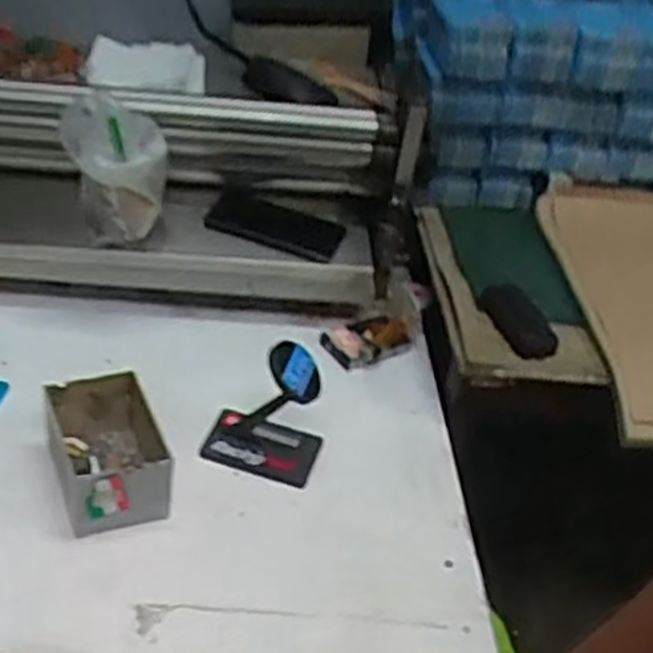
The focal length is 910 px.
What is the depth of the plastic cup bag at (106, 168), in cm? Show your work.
Endpoints: (94, 91), (142, 241)
Physical size ≈ 18.3 cm
Size in pixels = √((142 − 94)² + (241 − 91)²) = 157 px
Depth = focal length × physical size ÷ size in pixels = 910 × 18.3 ÷ 157 = 106.1 cm
